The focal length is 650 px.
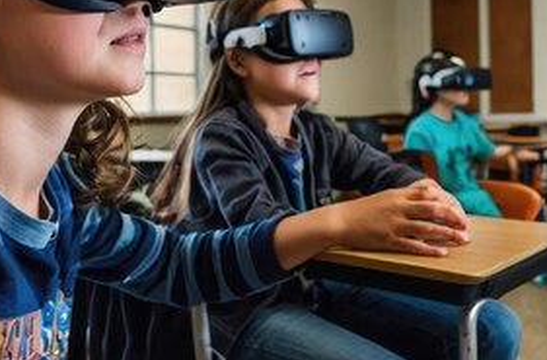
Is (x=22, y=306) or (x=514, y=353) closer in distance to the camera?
(x=22, y=306)

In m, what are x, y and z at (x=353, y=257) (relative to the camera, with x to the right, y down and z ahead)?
(0.13, 0.13, 1.14)

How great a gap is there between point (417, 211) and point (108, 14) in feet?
2.36

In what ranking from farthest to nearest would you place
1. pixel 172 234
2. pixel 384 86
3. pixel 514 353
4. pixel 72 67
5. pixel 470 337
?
pixel 384 86
pixel 514 353
pixel 470 337
pixel 172 234
pixel 72 67

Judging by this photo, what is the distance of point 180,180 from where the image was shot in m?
1.45

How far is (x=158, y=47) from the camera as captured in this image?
5.86m

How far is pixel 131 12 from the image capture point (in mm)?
643

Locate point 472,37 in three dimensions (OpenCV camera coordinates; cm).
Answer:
(241, -178, 826)

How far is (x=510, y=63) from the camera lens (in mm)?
8015

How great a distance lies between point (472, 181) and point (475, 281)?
204 cm

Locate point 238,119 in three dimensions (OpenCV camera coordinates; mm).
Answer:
(-82, -139, 1461)

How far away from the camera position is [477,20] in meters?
8.20

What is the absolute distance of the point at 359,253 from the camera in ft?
3.77

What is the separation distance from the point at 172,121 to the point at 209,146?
4507mm

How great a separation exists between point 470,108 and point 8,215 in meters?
8.08

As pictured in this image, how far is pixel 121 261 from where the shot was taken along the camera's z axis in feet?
2.93

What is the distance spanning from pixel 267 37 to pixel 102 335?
0.71 m

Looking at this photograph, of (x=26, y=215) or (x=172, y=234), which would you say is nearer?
(x=26, y=215)

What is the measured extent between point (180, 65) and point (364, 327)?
198 inches

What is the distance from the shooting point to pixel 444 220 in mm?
1180

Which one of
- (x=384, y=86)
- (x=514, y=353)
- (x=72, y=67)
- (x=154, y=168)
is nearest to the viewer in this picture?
(x=72, y=67)

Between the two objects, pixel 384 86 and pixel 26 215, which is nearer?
pixel 26 215

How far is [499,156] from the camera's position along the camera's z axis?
4036 mm
